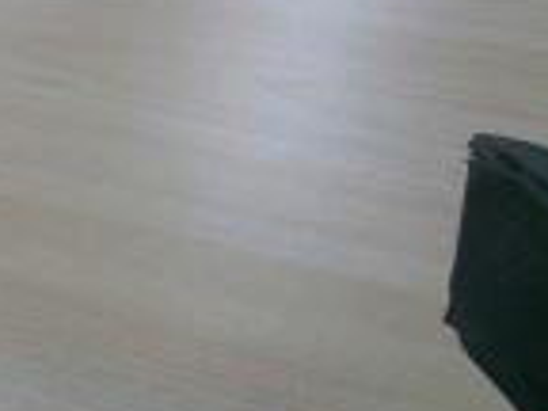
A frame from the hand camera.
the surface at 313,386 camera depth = 161 millimeters
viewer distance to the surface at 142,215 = 189 millimeters
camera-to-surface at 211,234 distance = 187 millimeters
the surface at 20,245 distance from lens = 178 millimeters
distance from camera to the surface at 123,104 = 219 millimeters
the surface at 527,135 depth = 224 millimeters
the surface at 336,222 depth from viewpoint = 194 millimeters
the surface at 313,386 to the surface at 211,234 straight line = 43 millimeters
